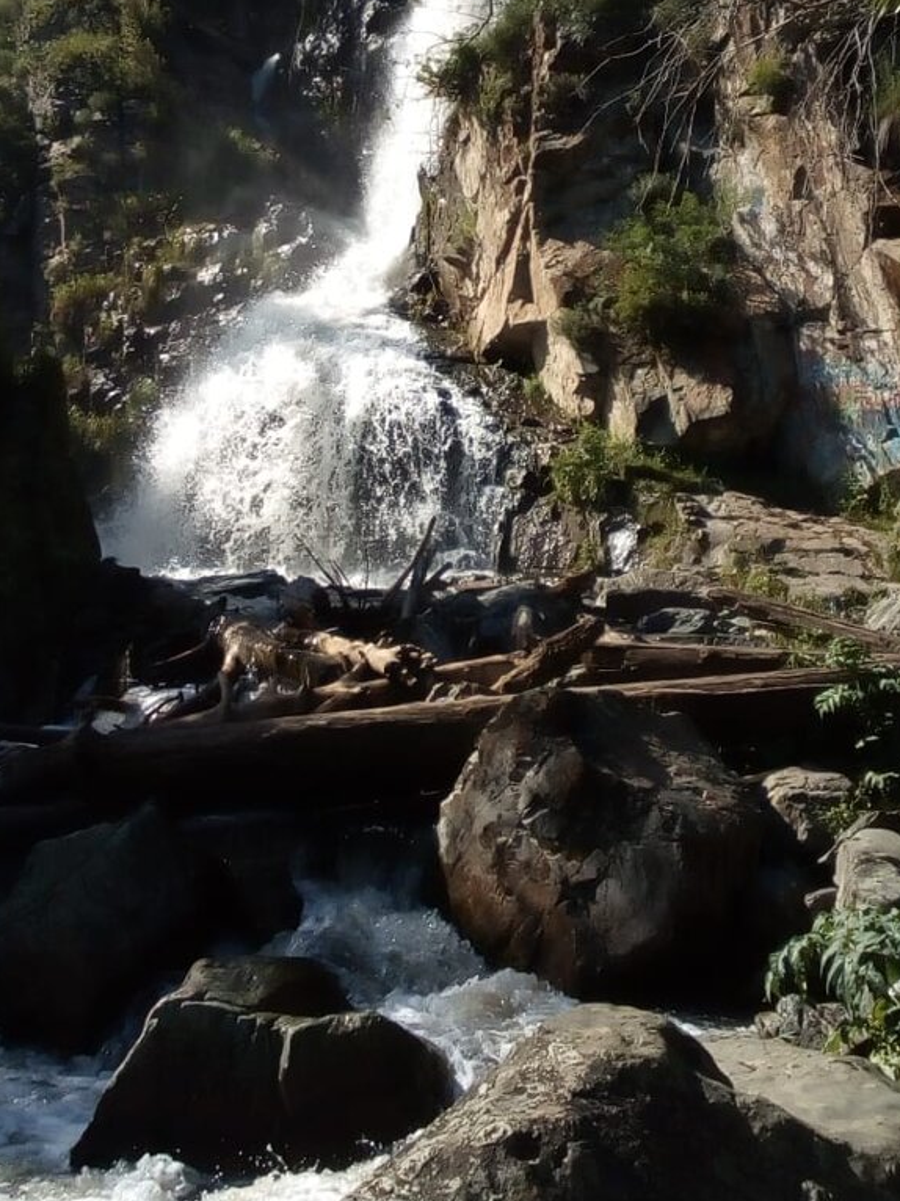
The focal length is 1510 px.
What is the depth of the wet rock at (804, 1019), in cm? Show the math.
Endpoints: (760, 1012), (842, 1035)
Actual span ≈ 34.1 cm
Span in the image = sqrt((842 - 760)^2 + (1035 - 1012)^2) = 85 px
Depth = focal length * actual span / span in the image = 1510 * 34.1 / 85 = 605.8 cm
